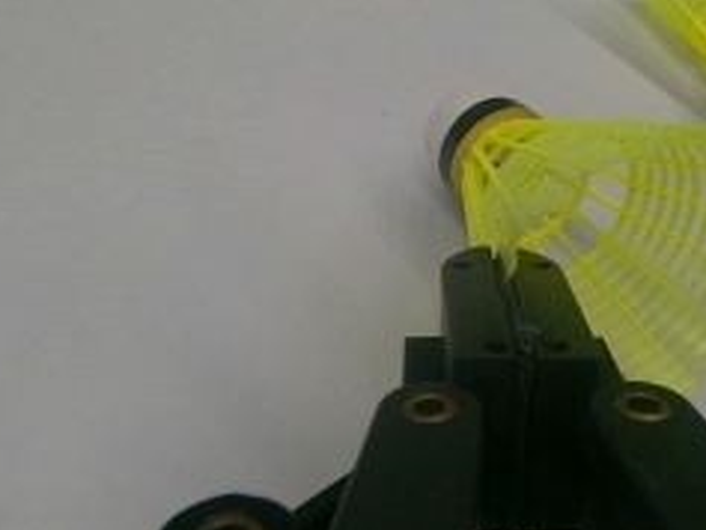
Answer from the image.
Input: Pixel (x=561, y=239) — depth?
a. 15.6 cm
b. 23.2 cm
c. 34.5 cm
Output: a
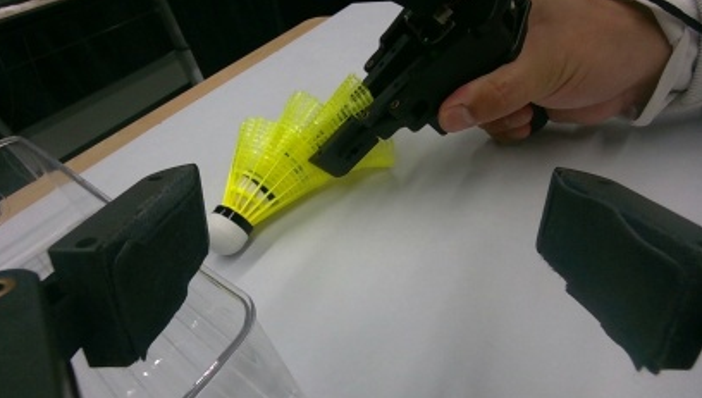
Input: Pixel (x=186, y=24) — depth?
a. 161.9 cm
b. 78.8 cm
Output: a
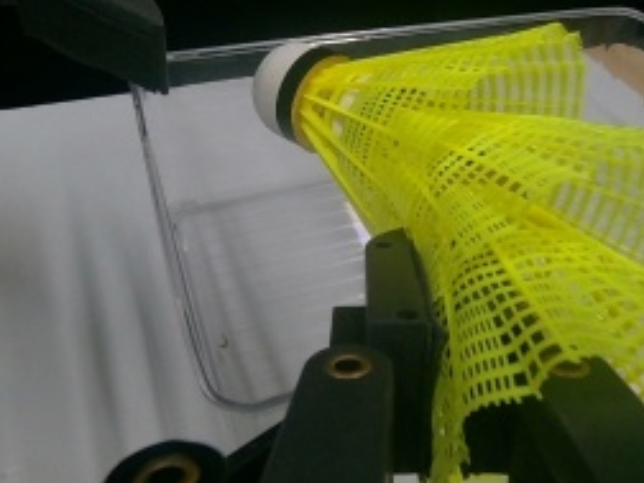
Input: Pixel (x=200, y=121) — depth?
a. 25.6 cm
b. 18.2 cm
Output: a
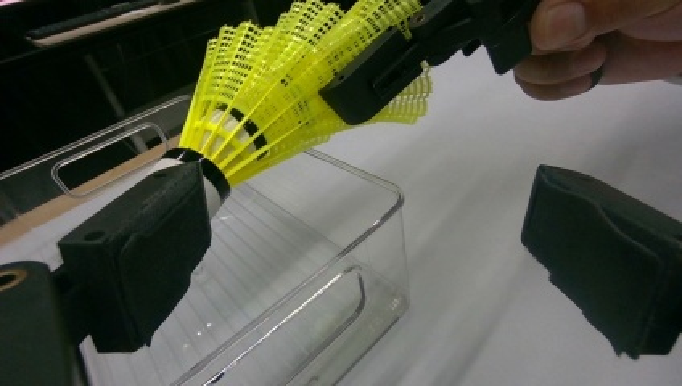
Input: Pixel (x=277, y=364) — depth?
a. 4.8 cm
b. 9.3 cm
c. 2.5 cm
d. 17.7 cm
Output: d
